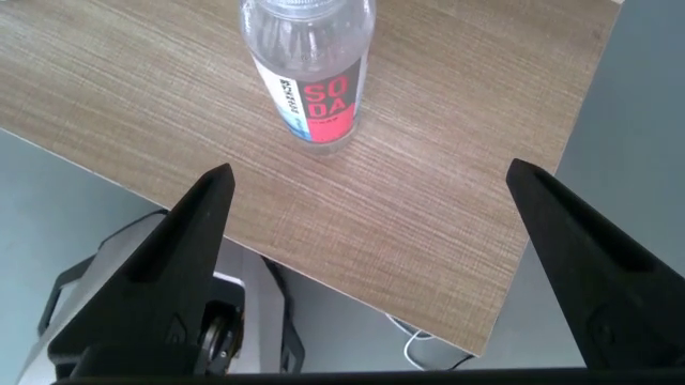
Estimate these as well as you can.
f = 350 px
Please report the distance between the lens and the bottle at (310, 71). Tell me briefly.

Maybe 14.5 centimeters.

Need depth of the spot at pixel (534, 135) from the camera. Tell me briefly.

I'd say 31.4 centimeters.

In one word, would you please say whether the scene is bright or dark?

Bright

I need the depth offset of the spot at pixel (60, 117) relative to the spot at pixel (221, 197), please. Tell me briefly.

Roughly 18.9 centimeters farther from the camera.

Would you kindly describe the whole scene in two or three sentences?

A clear plastic bottle with a label reading "SODA" stands on a wood-grain surface, seen from above. Two dark gripper fingers reach in from the lower left and lower right. Beyond the edge of the surface there is a grey floor, with a pale grey and black object at the lower left and some white and black cables near the bottom.

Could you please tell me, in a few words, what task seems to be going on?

Possibly reaching for an item on the table.

